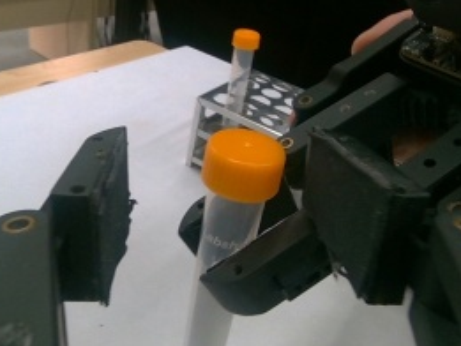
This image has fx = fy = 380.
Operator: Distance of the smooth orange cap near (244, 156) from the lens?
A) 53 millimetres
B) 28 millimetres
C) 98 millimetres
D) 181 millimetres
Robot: C) 98 millimetres
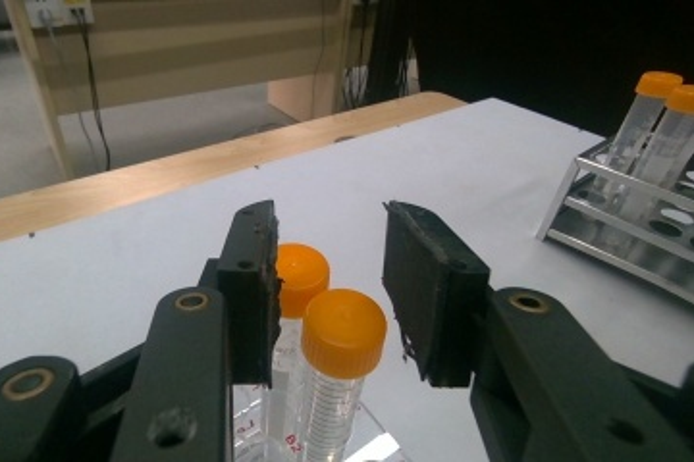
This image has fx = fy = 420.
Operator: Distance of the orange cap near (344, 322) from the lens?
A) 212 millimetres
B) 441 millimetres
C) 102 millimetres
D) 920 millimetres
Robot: C) 102 millimetres
